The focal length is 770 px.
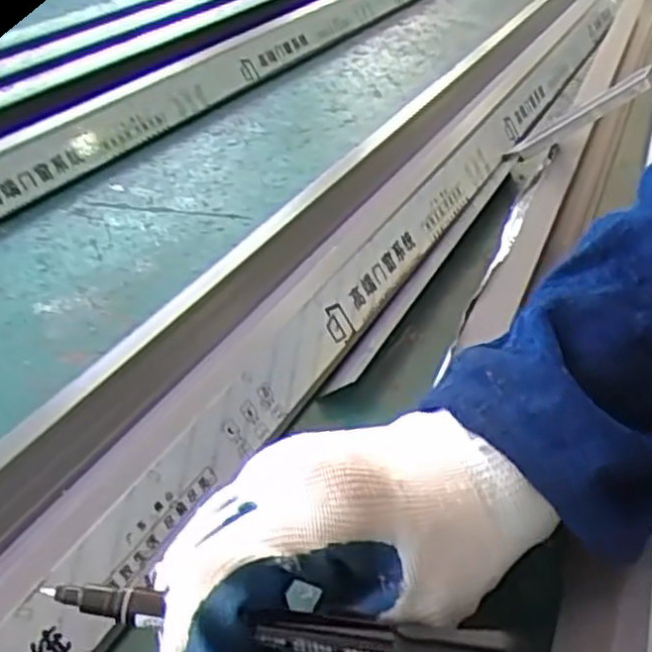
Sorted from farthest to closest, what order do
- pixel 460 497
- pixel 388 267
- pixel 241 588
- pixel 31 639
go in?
pixel 388 267 → pixel 31 639 → pixel 460 497 → pixel 241 588

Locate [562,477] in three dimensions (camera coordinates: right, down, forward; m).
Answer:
(0.072, 0.046, 0.234)

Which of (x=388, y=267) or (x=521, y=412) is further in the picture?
(x=388, y=267)

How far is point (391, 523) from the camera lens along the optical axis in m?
0.207

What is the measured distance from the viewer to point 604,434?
0.239 meters

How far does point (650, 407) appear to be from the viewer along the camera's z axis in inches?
10.42

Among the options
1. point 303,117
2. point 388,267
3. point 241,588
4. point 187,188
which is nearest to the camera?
point 241,588

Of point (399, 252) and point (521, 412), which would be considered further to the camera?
point (399, 252)

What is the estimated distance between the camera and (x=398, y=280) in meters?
0.441

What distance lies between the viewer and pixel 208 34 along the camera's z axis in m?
0.654

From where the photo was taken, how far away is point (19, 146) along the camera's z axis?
47.9 cm

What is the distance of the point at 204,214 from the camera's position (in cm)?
48.9

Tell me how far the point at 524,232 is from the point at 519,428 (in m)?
0.232

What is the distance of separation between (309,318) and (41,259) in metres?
0.168

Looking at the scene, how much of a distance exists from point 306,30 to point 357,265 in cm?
39.8

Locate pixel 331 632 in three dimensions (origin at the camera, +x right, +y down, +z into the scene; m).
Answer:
(0.002, 0.084, 0.210)

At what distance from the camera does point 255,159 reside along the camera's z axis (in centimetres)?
54.8

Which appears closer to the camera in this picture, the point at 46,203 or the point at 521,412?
the point at 521,412

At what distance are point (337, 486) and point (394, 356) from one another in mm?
203

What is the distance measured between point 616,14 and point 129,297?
71.3cm

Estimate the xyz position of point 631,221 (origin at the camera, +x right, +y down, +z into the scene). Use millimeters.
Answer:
(114, -39, 283)

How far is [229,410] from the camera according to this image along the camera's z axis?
0.328 metres

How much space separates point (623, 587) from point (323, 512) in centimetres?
13.9
